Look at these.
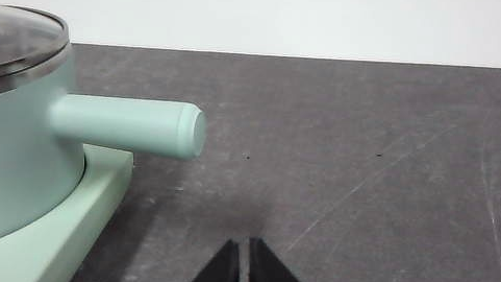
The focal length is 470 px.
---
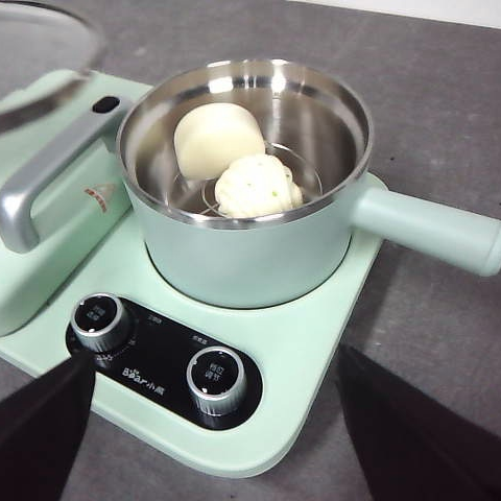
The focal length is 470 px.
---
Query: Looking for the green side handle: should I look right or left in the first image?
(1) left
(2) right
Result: 1
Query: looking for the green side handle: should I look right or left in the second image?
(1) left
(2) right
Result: 2
